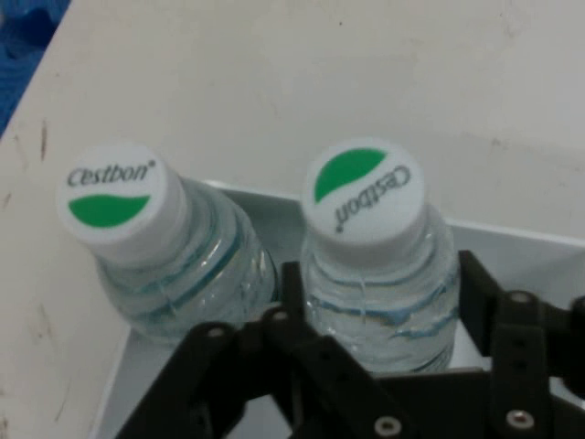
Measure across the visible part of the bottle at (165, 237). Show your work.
Real span ≈ 4.9 cm
Opposite edges: (99, 277), (228, 199)
Span in pixels = √((228 - 99)² + (277 - 199)²) = 151 px
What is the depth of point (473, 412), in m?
0.10
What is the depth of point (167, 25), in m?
0.41
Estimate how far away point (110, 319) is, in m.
0.34
